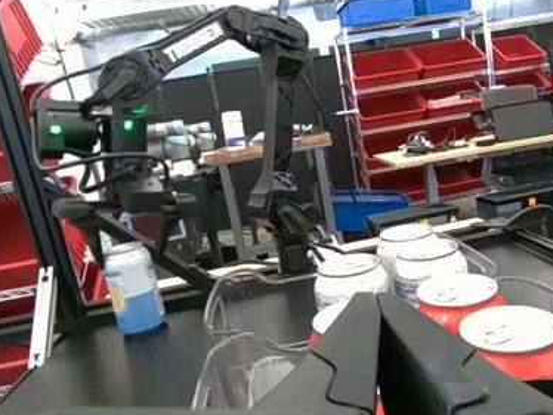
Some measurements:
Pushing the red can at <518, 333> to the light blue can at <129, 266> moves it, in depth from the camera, farther
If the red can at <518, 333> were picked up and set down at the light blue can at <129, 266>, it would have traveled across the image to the left.
